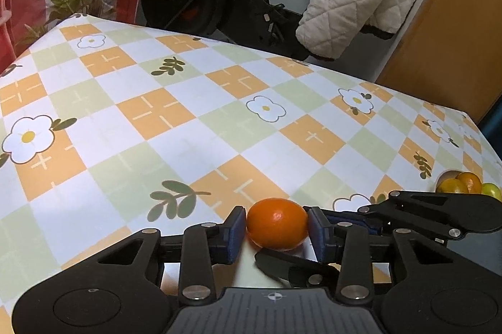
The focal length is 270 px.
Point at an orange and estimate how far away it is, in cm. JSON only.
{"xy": [277, 223], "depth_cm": 15.0}
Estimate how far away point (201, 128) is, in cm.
22.9
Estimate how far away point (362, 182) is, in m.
0.253
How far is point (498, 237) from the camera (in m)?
0.103
